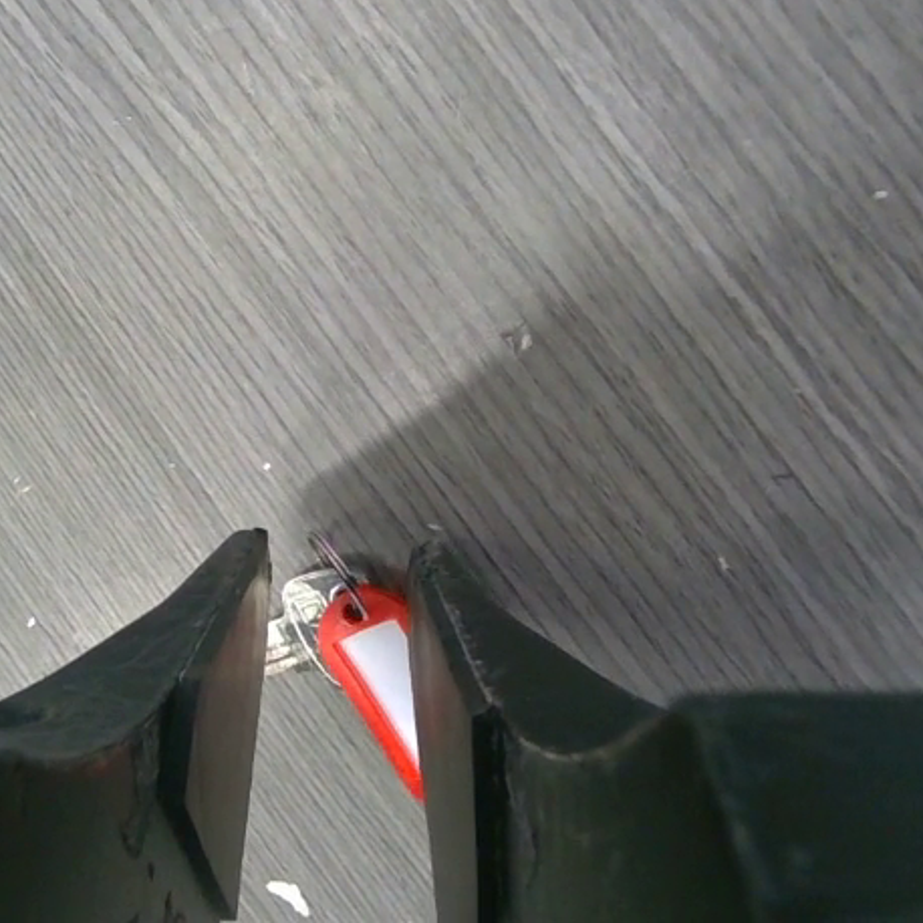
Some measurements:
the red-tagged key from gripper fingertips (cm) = 1.5
